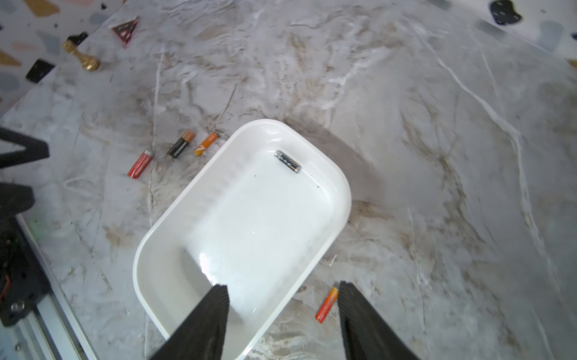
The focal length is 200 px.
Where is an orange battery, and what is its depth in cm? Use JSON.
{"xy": [213, 136], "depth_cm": 31.9}
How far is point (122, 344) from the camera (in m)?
0.274
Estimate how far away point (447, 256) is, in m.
0.249
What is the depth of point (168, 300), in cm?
24.2
